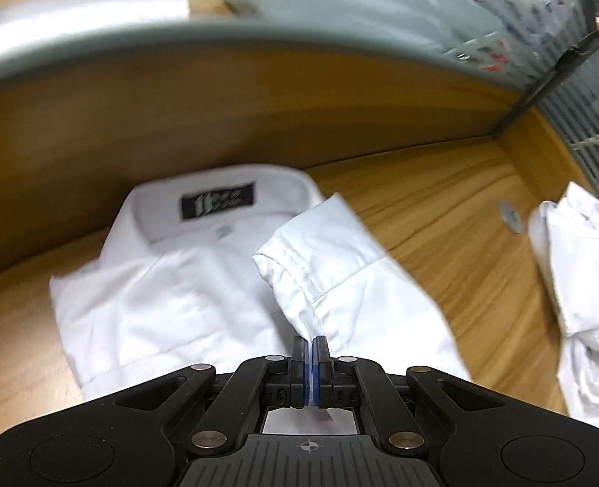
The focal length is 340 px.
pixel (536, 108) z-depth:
49 cm
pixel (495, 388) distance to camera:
29 cm
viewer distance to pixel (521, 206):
51 cm
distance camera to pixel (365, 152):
36 cm
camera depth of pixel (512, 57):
33 cm
